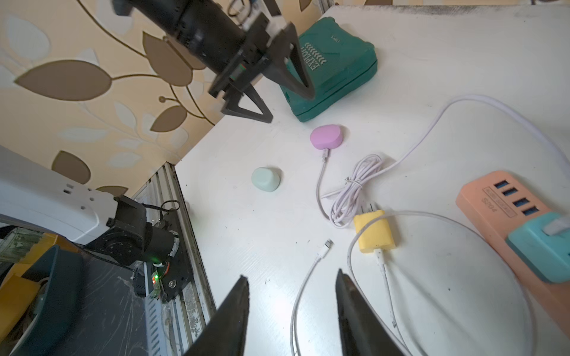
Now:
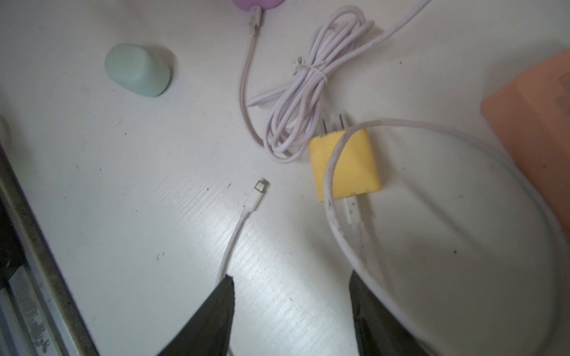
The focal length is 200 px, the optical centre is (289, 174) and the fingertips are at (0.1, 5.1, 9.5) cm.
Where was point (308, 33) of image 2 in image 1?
[353, 161]
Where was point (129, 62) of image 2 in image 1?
[264, 176]
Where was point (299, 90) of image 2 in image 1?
[347, 192]
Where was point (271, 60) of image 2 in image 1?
[333, 173]
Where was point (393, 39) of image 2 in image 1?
[400, 164]
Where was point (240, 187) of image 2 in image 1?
[315, 242]
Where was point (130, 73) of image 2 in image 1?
[262, 181]
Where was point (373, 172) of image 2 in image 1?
[389, 236]
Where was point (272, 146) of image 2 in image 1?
[334, 219]
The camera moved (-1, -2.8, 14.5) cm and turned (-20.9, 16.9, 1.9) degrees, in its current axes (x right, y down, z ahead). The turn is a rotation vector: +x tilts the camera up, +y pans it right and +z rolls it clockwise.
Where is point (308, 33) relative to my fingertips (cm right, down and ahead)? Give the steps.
Match in image 1: (353, 161)
Lens distortion: small, but non-square pixels can throw off triangulation
Estimated depth ≈ 17.6 cm
Right of the camera ≈ 1.6 cm
Down from the camera ≈ -11.6 cm
Offset = (right, down, depth) − fingertips = (1.6, -11.6, 17.6) − (0.1, 5.1, 9.5) = (1.5, -16.7, 8.1) cm
Is that point where the fingertips would close? no
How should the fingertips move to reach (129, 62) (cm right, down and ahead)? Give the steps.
Match in image 1: (264, 176)
Lens distortion: small
Without the rotation = (264, 176) rotated by (20.9, -16.9, -1.9) degrees = (194, 98)
Parallax in x = 194 − 129 = 65 px
Pixels from centre = 194 − 289 = -95 px
Depth = (focal length × move right − pixels from centre × move ahead) / parallax = (200 × (-1) − (-95) × 14.5) / 65 = (-200 − (-1377.5)) / 65 = 1177.5 / 65 = 18.1 cm
Right of the camera ≈ -14.6 cm
Down from the camera ≈ -9.5 cm
Offset = (right, down, depth) − fingertips = (-14.6, -9.5, 18.1) − (0.1, 5.1, 9.5) = (-14.7, -14.6, 8.6) cm
Is that point where the fingertips would close? no
